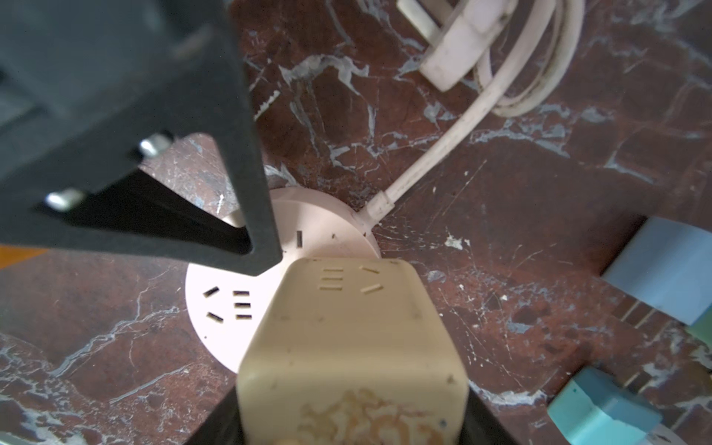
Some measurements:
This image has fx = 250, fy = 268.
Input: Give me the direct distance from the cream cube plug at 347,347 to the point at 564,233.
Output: 15.9 cm.
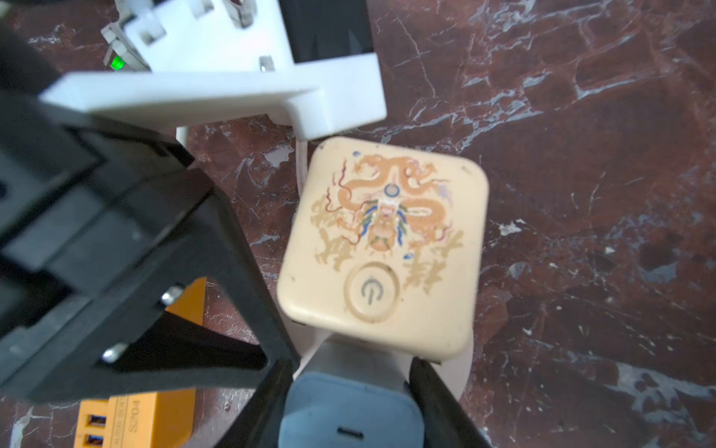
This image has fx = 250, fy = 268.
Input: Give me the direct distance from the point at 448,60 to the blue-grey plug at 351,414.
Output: 19.8 cm.
